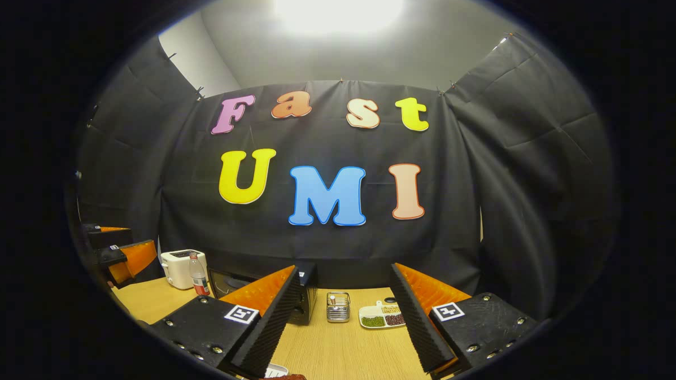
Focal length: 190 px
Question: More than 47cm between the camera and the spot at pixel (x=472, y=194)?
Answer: yep

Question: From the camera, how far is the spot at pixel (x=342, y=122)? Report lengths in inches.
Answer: approx. 34.6in

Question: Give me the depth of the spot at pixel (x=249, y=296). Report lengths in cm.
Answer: approx. 8.8cm

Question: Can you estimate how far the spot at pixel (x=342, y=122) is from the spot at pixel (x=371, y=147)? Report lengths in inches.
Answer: approx. 8.4in

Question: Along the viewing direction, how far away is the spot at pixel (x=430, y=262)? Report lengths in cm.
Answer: approx. 70.9cm

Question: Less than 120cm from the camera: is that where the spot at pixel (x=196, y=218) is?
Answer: yep

